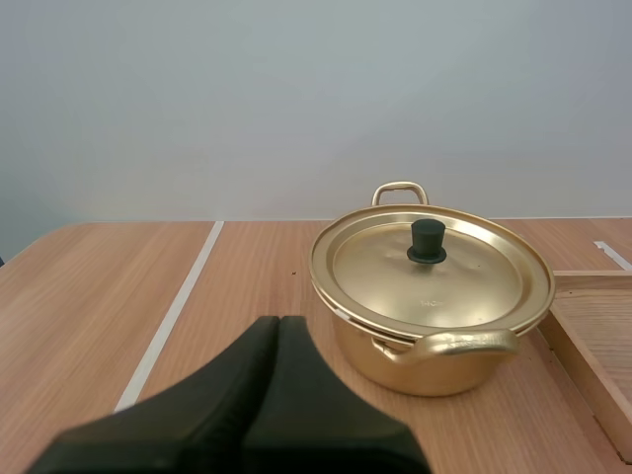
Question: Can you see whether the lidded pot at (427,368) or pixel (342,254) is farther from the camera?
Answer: Pixel (342,254)

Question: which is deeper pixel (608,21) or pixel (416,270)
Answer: Pixel (608,21)

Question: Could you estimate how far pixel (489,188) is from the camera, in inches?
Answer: 18.4 in

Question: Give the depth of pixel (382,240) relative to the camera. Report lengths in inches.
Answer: 12.1 in

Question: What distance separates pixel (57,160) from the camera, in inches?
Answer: 18.2 in

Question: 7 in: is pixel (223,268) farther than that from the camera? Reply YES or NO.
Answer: YES

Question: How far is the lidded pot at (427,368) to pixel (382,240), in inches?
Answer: 4.3 in

